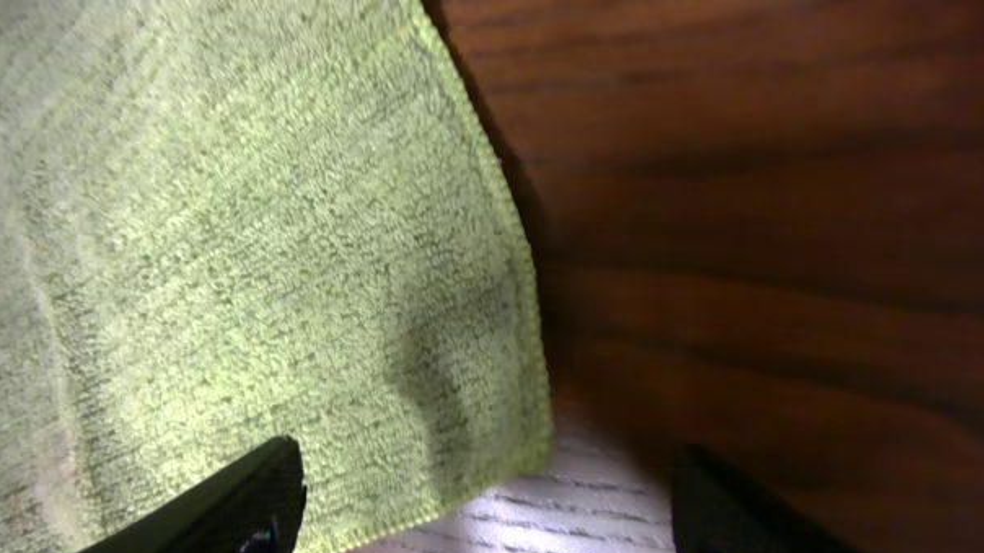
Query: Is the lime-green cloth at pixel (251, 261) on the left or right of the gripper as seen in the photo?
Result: For alignment with the lime-green cloth, the direction of travel is left.
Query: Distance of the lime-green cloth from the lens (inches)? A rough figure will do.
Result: The lime-green cloth lies at roughly 5in from the camera.
